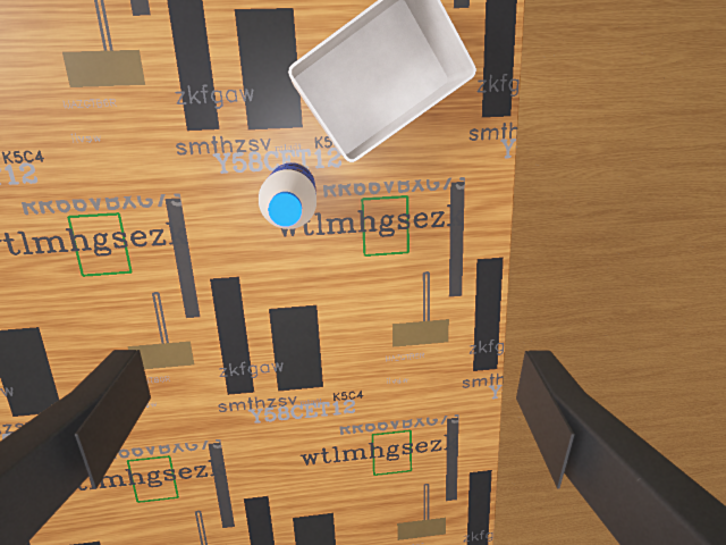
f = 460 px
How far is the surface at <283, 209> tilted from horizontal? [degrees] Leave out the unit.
0
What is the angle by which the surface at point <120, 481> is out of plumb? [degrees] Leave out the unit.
90
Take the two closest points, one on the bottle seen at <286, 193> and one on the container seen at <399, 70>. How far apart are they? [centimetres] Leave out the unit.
4.3
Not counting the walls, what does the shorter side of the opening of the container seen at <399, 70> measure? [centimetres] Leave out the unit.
10.7
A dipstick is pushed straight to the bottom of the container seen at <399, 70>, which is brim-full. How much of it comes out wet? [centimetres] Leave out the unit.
9.4
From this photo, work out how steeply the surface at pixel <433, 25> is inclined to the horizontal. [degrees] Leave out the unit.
90
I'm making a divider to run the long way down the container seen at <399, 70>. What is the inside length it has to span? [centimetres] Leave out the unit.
15.7
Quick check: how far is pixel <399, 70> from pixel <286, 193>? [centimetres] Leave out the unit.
25.0
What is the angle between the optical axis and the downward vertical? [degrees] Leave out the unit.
19
